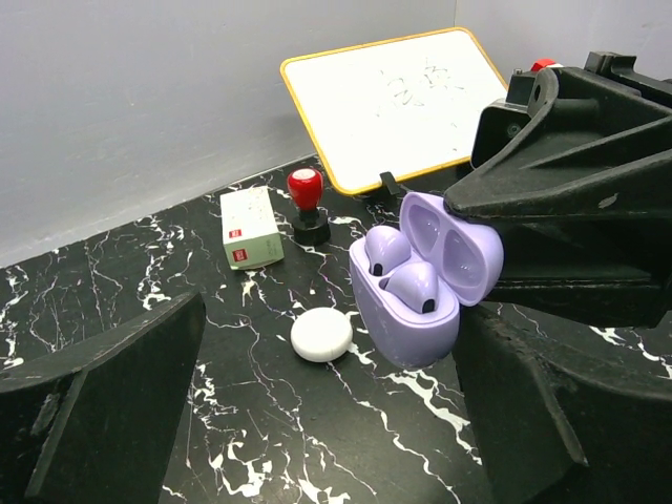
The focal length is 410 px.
Question: Gripper needs to go left or right to reach the lilac charging case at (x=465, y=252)?
Answer: Right.

Question: What's the approach distance from the fingertips to the white round puck, in millimetres?
Answer: 77 mm.

Question: Camera-to-small lilac earbud at (x=414, y=282) range, in millimetres?
Answer: 114 mm.

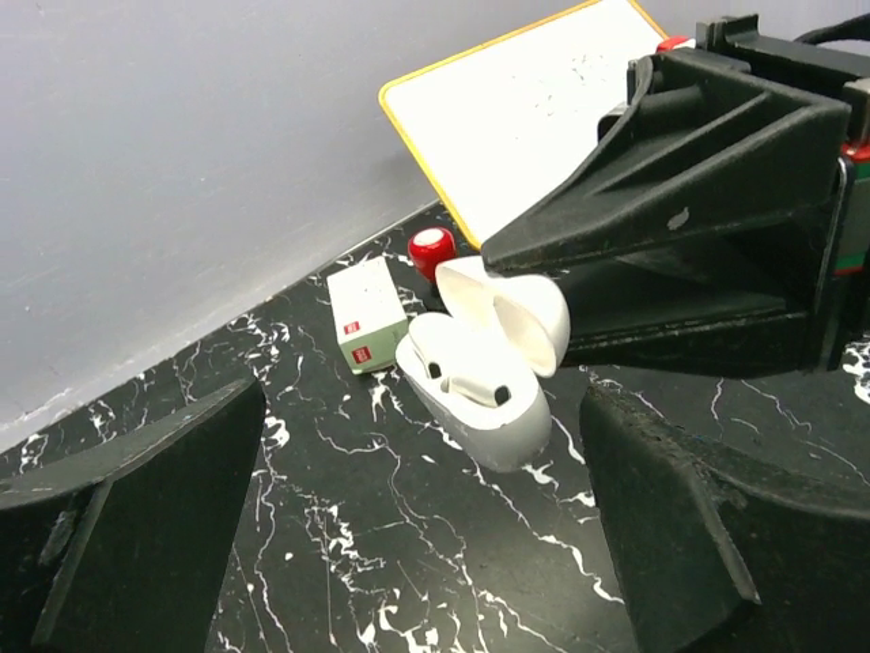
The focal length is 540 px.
Question: Gripper needs to go left or right to reach the white charging case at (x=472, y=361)?
Answer: Right.

Question: Camera-to-white charging case range, in millimetres?
Answer: 128 mm.

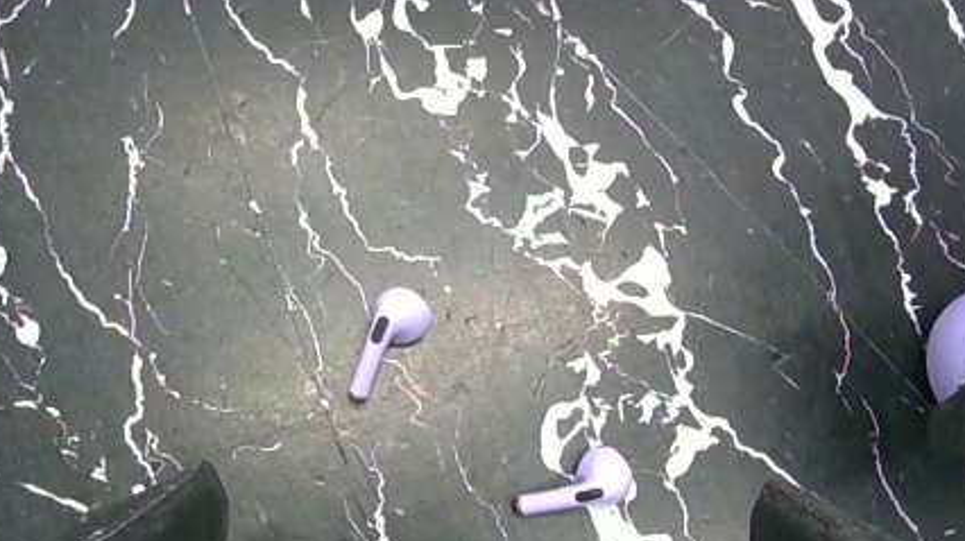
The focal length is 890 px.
Question: Gripper needs to go left or right to reach the white stemmed earbud at (x=402, y=318)?
Answer: Left.

Question: Camera-to-white stemmed earbud at (x=402, y=318) range, in millimetres?
Answer: 242 mm.

